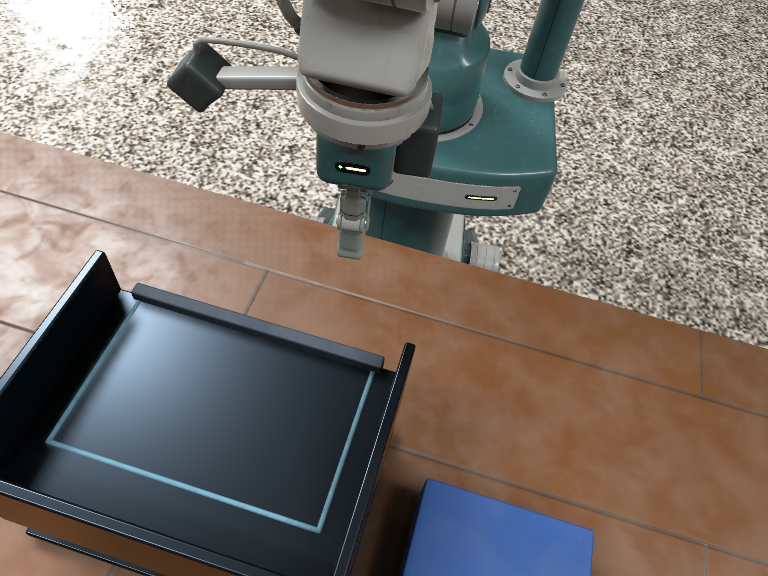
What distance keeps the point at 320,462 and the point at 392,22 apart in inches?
10.97

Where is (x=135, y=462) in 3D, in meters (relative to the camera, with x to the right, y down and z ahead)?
(-0.162, 0.114, 0.403)

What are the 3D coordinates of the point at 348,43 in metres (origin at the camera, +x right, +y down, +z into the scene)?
(-0.016, -0.109, 0.275)

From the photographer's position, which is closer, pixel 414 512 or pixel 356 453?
pixel 356 453

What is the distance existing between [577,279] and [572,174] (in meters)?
0.431

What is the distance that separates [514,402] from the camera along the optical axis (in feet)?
1.868

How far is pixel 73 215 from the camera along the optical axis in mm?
649

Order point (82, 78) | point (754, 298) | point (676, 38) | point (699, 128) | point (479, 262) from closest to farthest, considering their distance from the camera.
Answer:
point (479, 262) < point (754, 298) < point (82, 78) < point (699, 128) < point (676, 38)

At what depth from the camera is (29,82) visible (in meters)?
2.015

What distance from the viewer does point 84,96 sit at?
200.0 centimetres

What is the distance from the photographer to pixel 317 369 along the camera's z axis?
0.454m

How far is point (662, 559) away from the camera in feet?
1.640

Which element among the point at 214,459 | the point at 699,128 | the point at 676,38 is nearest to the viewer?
the point at 214,459

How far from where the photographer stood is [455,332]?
1.994 feet

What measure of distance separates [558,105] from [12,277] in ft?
6.519

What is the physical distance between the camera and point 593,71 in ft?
7.686

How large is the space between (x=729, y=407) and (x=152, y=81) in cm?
202.2

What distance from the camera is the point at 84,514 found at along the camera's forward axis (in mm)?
339

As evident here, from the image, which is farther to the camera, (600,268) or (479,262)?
(600,268)

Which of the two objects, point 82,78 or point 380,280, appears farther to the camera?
point 82,78

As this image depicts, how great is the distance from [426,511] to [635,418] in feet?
0.776

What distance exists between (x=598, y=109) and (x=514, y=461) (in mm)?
1963

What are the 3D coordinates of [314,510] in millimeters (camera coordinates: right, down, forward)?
(-45, 143, 396)
